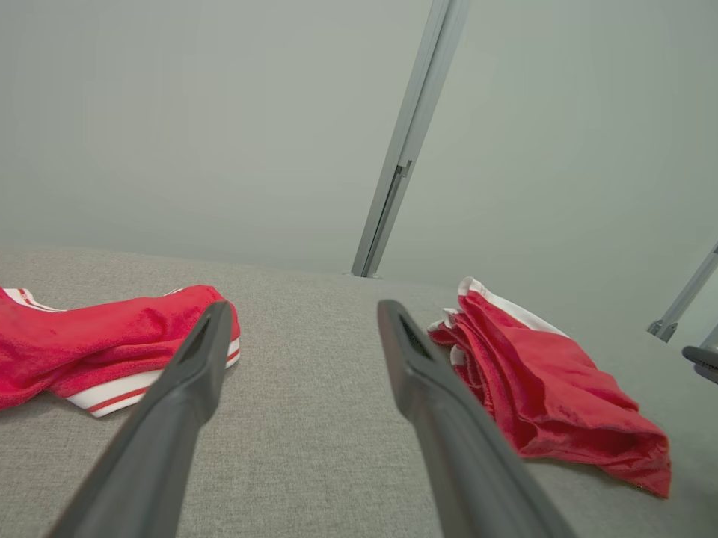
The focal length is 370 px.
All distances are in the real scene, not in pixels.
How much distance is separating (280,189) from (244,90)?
179 millimetres

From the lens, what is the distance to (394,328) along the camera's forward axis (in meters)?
0.093

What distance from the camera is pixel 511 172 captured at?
33.66 inches

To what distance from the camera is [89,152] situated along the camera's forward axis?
562mm

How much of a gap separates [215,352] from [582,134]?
988 mm

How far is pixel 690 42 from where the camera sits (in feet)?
2.763

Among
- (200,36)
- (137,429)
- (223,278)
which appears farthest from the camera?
(200,36)

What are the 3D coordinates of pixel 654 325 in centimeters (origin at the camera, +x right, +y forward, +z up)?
(93.7, 124.4, -18.1)

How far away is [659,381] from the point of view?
502mm

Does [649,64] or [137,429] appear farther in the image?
[649,64]

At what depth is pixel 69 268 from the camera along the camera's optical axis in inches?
13.02

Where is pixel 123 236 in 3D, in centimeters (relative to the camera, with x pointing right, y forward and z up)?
(-44.0, 63.4, 6.2)

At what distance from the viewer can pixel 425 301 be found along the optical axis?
49.0 centimetres

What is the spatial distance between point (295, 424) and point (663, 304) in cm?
138.9

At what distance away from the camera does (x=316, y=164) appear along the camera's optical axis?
0.705m

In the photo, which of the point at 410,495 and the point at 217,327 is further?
the point at 410,495

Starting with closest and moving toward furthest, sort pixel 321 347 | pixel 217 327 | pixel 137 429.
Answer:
pixel 137 429 → pixel 217 327 → pixel 321 347

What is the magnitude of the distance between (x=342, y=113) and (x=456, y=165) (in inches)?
10.81

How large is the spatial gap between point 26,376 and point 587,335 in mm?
656

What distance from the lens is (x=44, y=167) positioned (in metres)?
0.546

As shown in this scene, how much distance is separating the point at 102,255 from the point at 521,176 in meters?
0.833

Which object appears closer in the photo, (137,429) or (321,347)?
(137,429)

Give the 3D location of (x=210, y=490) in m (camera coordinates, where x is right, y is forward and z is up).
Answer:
(-0.079, 0.181, -0.119)
